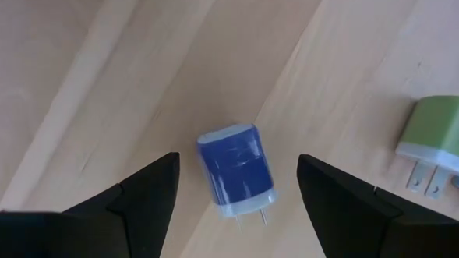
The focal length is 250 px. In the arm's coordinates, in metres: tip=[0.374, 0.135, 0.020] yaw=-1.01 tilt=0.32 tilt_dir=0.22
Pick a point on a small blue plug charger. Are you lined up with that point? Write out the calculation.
Small blue plug charger: pixel (236, 169)
Where the gripper would land: (237, 164)
Gap right in the image ≈ -0.002 m
Gap up in the image ≈ -0.001 m
Image right, in the arm's axes = (cos(yaw), sin(yaw)) = (cos(-1.01), sin(-1.01)) = (0.532, -0.847)
Image up, in the arm's axes = (-sin(yaw), cos(yaw)) = (0.847, 0.532)
Move = gap right * image right + gap up * image up = -0.002 * (0.532, -0.847) + (-0.001) * (0.847, 0.532) = (-0.002, 0.001) m
New position = tip + move = (0.374, 0.135) + (-0.002, 0.001) = (0.372, 0.136) m
Length of the move = sqrt((-0.002)^2 + 0.001^2) = 0.002 m
Lined up (within 0.02 m)? 0.002 < 0.02, so yes
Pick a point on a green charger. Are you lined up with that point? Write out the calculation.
Green charger: pixel (433, 139)
Where the gripper would land: (237, 164)
Gap right in the image ≈ 0.098 m
Gap up in the image ≈ 0.009 m
Image right, in the arm's axes = (cos(yaw), sin(yaw)) = (cos(-1.01), sin(-1.01)) = (0.532, -0.847)
Image up, in the arm's axes = (-sin(yaw), cos(yaw)) = (0.847, 0.532)
Move = gap right * image right + gap up * image up = 0.098 * (0.532, -0.847) + 0.009 * (0.847, 0.532) = (0.060, -0.078) m
New position = tip + move = (0.374, 0.135) + (0.060, -0.078) = (0.434, 0.057) m
Length of the move = sqrt(0.060^2 + (-0.078)^2) = 0.098 m
Lined up (within 0.02 m)? 0.098 >= 0.02, so no
